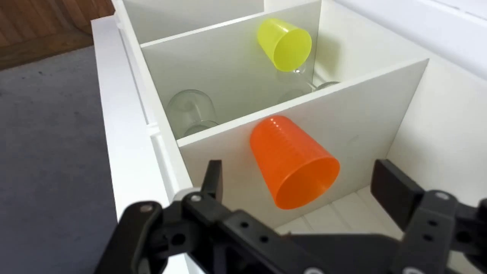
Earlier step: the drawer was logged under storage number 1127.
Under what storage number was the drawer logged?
Storage number 1127
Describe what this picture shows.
A black gripper is over a white divided drawer or box holding an orange cup, a yellow cup and some clear glassware.
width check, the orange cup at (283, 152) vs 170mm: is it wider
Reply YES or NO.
NO
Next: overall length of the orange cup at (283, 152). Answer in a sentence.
It comes to about 105mm.
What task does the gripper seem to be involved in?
It seems to be picking up or putting away cups in a white drawer with dividers.
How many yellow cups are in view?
One
